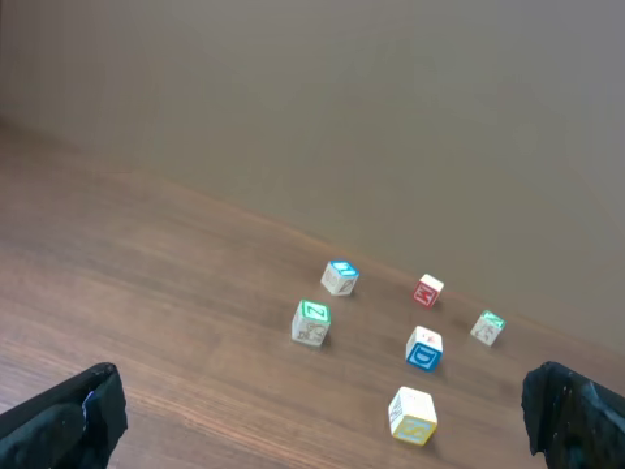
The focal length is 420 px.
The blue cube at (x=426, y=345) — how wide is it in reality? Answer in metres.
Something like 0.037 m.
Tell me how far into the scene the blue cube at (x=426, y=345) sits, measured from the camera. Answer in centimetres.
Around 44.0 cm.
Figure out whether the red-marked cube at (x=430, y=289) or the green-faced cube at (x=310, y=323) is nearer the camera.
Looks like the green-faced cube.
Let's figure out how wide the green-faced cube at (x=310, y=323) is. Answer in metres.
Close to 0.035 m.
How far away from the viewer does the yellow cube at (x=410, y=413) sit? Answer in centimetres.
Around 34.3 cm.
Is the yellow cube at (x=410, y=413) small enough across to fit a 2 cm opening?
Nope.
